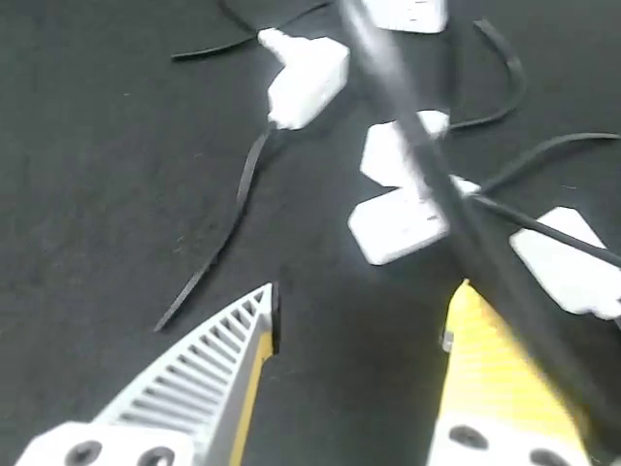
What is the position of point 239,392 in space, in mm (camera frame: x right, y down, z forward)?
(-13, 35, 93)

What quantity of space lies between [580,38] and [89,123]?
339 millimetres

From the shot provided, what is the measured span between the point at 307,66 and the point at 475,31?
143 millimetres

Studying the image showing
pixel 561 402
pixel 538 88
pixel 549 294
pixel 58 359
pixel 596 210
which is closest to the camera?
pixel 561 402

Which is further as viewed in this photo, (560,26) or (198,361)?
(560,26)

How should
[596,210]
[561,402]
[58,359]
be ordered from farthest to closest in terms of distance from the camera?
1. [596,210]
2. [58,359]
3. [561,402]

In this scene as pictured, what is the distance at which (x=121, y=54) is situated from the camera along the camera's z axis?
0.925 ft

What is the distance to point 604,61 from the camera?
1.016 ft

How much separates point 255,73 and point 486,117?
0.15m

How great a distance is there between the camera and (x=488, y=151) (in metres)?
0.27

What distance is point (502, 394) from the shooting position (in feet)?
0.28

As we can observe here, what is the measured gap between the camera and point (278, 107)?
0.821 feet

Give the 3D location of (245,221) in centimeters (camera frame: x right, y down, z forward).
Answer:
(-2.9, -0.3, 23.9)

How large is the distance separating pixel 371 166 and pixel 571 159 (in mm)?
129

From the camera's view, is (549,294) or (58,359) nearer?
(58,359)

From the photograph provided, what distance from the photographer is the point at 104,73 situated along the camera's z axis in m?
0.28

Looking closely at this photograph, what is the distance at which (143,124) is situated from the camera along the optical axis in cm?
26.1

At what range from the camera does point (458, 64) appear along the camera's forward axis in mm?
298

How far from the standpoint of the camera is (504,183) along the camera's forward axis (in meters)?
0.26

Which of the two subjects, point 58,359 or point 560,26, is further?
point 560,26

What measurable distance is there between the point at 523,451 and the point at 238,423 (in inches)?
2.08

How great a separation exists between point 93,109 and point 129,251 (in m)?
0.10

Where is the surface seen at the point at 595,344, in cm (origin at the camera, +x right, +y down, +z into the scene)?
(15.0, 5.9, 22.4)
